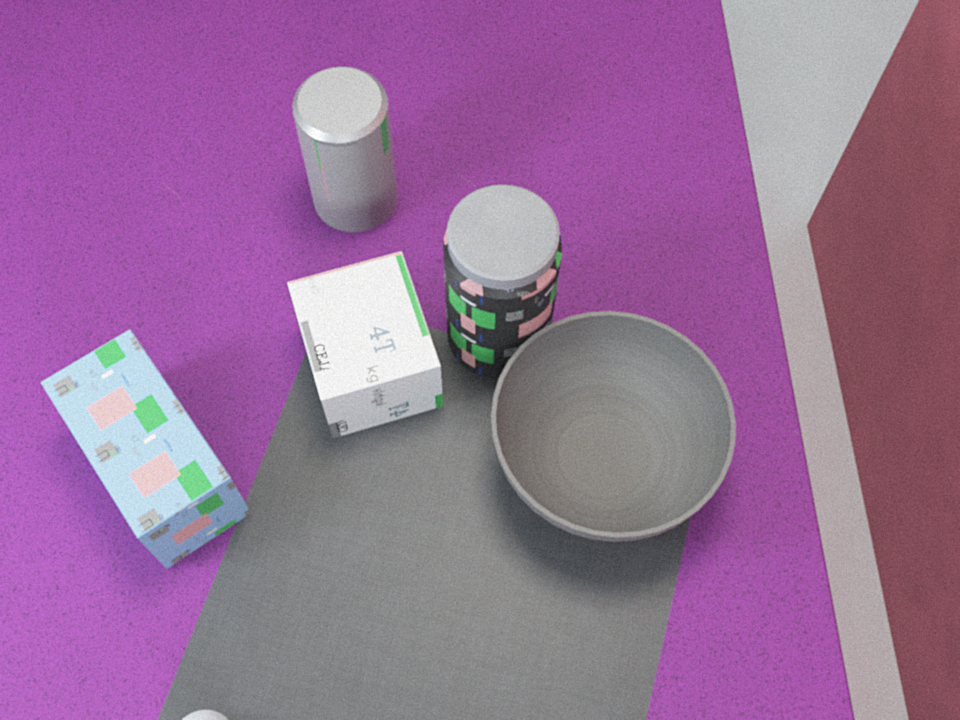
the depth at the box at (367, 344)? Report lengths in centimetres. Approx. 74.6 centimetres
So how far is the can at (347, 147) from the jar at (499, 275)? Report lengths in centimetres. Approx. 16.3 centimetres
Find the distance between the jar at (499, 275) and the camera. Report lengths in centimetres. Approx. 68.0 centimetres
Camera-to-point at (526, 235) range? Report lengths in centimetres. Approx. 69.3 centimetres
How far does the camera sit from the bowl at (612, 426)? Report lengths in centimetres. Approx. 79.1 centimetres
Quick check: how far is the box at (367, 344) from the bowl at (612, 426)? Report lengths in centimetres. Approx. 18.5 centimetres
Based on this photo, what's the distance between the point at (790, 364) and the point at (118, 402)? Report lengths in centimetres. Approx. 101.5 centimetres
Report the point-to-point distance between the point at (526, 235) and the point at (353, 85). Report lengths in centimetres. Approx. 18.3 centimetres
